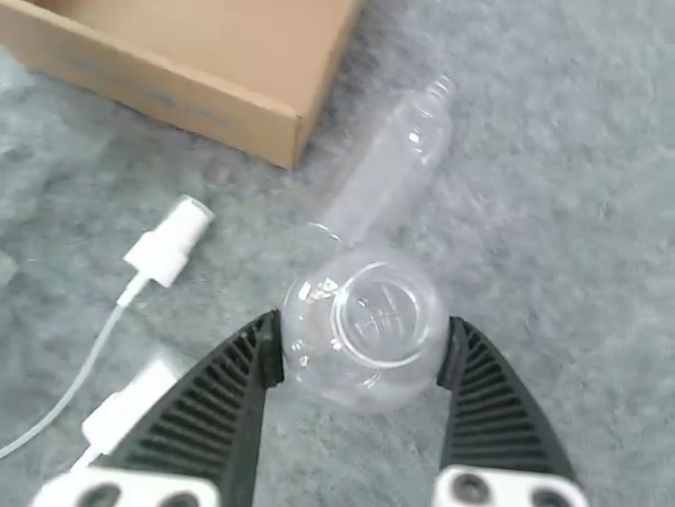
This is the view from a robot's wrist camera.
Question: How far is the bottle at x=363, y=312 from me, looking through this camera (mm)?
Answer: The bottle at x=363, y=312 sits about 124 mm away.

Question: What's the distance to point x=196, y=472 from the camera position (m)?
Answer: 0.081 m from the camera.

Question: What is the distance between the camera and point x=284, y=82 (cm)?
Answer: Somewhere near 27.9 cm.

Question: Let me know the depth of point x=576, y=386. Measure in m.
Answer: I'd say 0.247 m.

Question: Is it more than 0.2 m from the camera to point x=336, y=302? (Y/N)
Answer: N

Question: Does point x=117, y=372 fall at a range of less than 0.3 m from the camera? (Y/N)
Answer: Y

